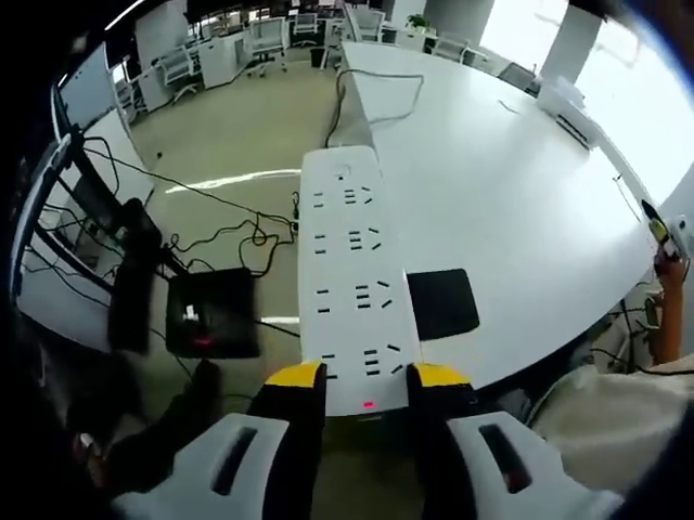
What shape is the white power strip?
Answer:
It is a long rectangle with rounded corners.
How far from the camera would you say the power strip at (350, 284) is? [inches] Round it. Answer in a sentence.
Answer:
The power strip at (350, 284) appears at a camera distance of 6 inches.
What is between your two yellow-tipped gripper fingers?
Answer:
A white power strip.
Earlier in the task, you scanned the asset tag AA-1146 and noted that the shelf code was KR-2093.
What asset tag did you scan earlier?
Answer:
The asset tag was AA-1146.
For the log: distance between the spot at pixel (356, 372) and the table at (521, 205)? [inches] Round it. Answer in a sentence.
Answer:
Between the spot at pixel (356, 372) and the table at (521, 205), the distance is 11 inches.
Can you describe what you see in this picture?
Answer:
A gripper with yellow-tipped fingers holds a white power strip near a white table in an office with chairs, desks and loose cables.
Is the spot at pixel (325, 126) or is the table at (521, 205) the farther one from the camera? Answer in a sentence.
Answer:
From the camera's viewpoint, the farther of the spot at pixel (325, 126) and the table at (521, 205) is the spot at pixel (325, 126).
